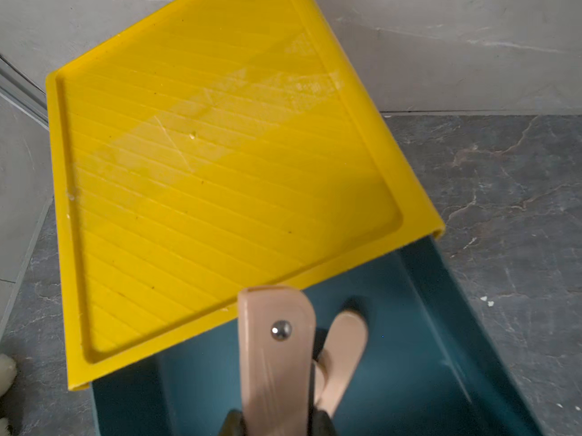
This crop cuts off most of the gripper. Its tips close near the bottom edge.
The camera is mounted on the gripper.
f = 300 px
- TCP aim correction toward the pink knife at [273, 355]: 0.3 cm to the left, then 2.9 cm up.
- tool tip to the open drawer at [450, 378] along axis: 5.9 cm.
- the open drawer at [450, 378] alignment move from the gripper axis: 9.2 cm to the right, then 4.5 cm down.
